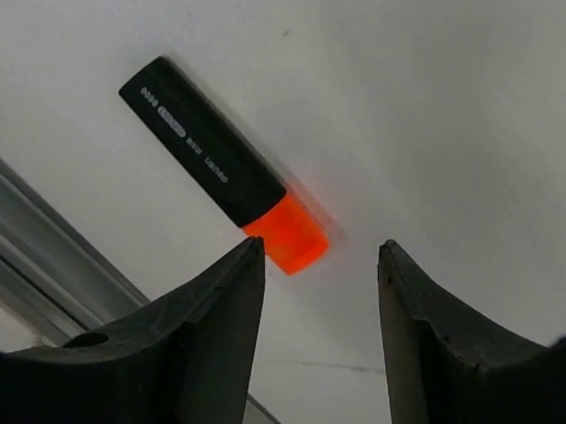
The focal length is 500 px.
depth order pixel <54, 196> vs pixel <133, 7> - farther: pixel <54, 196>
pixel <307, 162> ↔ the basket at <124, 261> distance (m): Not visible.
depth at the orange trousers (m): Not visible.
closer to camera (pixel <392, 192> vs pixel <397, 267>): pixel <397, 267>
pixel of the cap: <287, 240>
